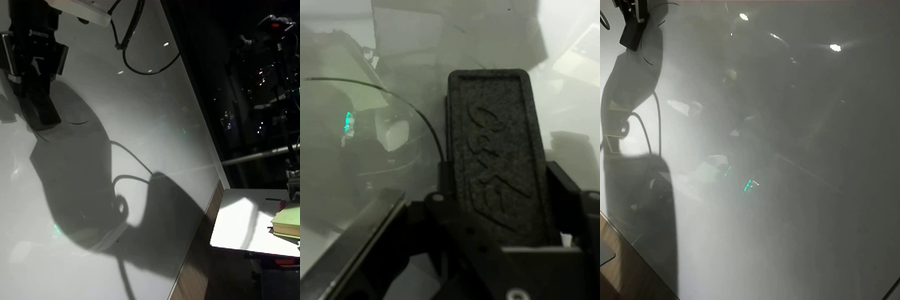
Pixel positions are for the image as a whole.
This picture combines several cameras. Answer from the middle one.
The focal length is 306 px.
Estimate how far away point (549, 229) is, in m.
0.141
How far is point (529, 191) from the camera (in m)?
0.149
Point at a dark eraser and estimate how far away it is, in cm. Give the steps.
Pixel: (496, 137)
Opposite edges: (452, 168), (543, 150)
Size in pixels = sqrt((543 - 452)**2 + (168 - 150)**2) = 93 px
Real size ~ 4.9 cm
Depth = focal length * real size / size in pixels = 306 * 4.9 / 93 = 16.1 cm
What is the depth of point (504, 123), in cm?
16.8
